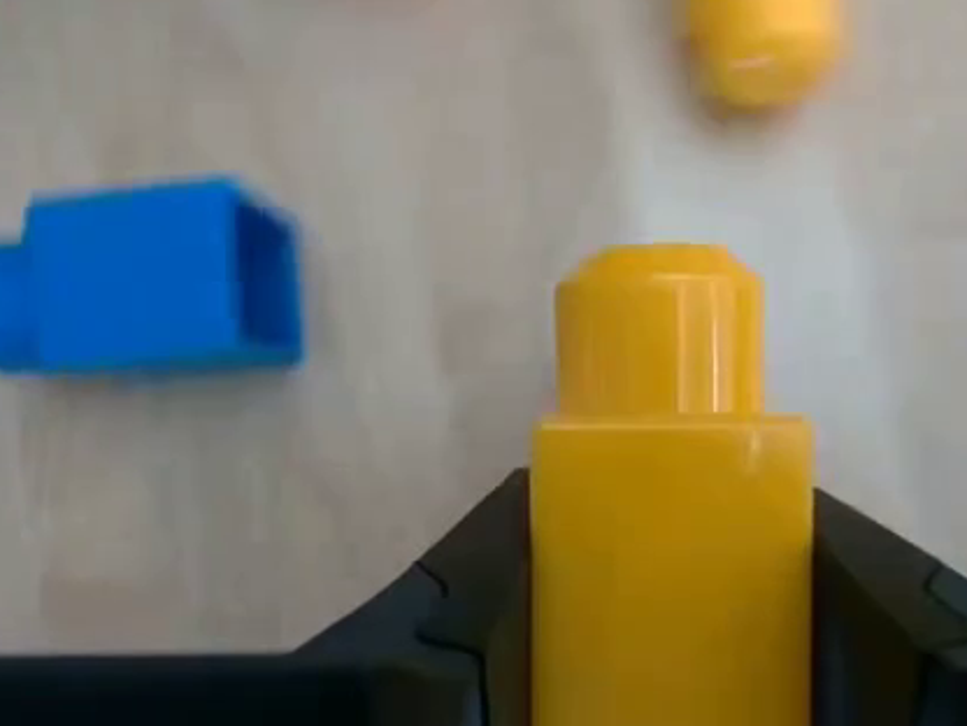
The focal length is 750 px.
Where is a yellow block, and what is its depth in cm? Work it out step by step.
Location: (668, 471)
Opposite edges: (533, 503), (810, 503)
Span in the image = 810 − 533 = 277 px
Actual span ≈ 3.0 cm
Depth = focal length × actual span ÷ span in the image = 750 × 3.0 ÷ 277 = 8.1 cm
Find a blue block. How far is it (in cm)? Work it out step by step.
Location: (142, 282)
Opposite edges: (117, 192), (128, 371)
Span in the image = √((128 − 117)² + (371 − 192)²) = 179 px
Actual span ≈ 3.3 cm
Depth = focal length × actual span ÷ span in the image = 750 × 3.3 ÷ 179 = 13.8 cm
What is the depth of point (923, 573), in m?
0.073
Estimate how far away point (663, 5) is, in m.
0.171
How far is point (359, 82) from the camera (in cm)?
17.1
